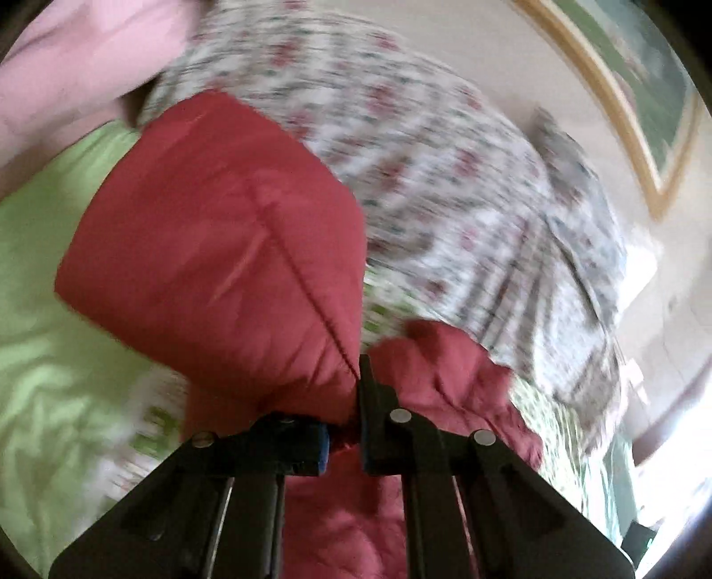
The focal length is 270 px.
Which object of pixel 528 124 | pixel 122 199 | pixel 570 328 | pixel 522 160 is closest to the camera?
pixel 122 199

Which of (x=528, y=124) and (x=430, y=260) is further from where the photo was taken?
(x=528, y=124)

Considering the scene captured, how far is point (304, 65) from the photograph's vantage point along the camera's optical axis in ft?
0.84

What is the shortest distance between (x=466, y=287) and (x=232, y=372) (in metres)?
0.42

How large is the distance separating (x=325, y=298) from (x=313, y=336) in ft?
0.05

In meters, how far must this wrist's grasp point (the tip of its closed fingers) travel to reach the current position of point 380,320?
0.29

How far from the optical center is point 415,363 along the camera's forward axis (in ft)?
1.11

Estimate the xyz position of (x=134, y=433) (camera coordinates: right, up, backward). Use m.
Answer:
(-0.173, -0.117, -0.155)

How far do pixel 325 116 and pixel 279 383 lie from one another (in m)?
0.33

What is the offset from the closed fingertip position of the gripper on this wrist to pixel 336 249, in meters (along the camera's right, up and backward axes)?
(-0.003, 0.053, 0.015)

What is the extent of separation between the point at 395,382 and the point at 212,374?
249mm

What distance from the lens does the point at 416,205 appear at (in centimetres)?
35.0

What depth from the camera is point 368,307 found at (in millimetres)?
412

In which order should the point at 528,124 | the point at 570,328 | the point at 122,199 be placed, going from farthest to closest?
the point at 570,328 > the point at 528,124 > the point at 122,199

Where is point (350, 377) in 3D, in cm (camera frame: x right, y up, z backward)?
(0.3, -3.1, -9.7)

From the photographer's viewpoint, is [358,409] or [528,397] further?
[528,397]

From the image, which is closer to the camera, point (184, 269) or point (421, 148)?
point (184, 269)

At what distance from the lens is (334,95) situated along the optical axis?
0.28 m

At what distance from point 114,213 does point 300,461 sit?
0.11m

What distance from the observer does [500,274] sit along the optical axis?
41.4 cm

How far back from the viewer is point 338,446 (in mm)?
90

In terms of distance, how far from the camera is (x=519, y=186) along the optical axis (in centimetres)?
33.1

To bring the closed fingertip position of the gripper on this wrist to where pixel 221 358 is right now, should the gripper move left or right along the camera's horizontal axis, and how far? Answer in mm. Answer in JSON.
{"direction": "left", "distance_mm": 40}

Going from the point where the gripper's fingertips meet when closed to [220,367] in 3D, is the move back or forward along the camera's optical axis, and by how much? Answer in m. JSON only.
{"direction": "back", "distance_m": 0.046}

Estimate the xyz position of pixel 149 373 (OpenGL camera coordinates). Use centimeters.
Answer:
(-18.0, -7.6, -20.0)

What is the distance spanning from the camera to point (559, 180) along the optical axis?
0.37m

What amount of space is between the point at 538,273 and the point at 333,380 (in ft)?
1.64
